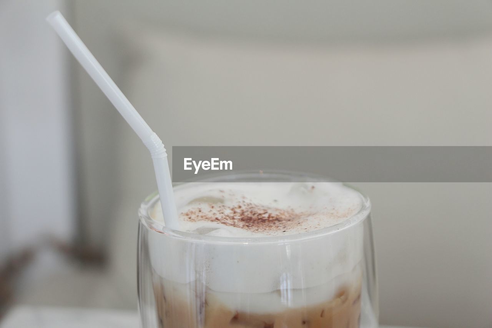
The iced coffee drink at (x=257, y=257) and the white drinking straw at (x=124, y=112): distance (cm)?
6.7 cm
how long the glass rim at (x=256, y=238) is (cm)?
8.2 cm
